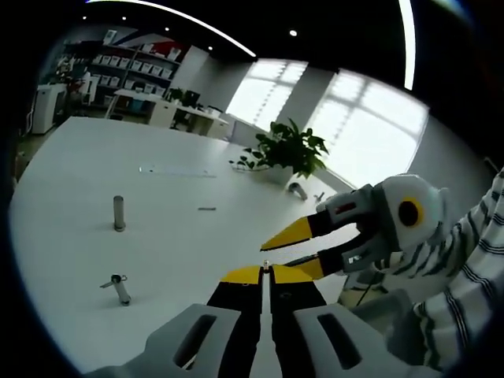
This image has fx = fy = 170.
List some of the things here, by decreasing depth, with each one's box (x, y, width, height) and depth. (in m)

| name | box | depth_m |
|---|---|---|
| white cabinet | [206, 120, 23, 19] | 3.079 |
| green potted plant | [168, 88, 16, 15] | 2.397 |
| white office desk | [149, 101, 79, 38] | 2.120 |
| white cabinet | [149, 102, 28, 26] | 2.120 |
| gray metal cylinder | [288, 183, 20, 18] | 0.921 |
| green potted plant | [229, 119, 99, 65] | 0.849 |
| clear plastic ruler | [139, 164, 78, 14] | 0.414 |

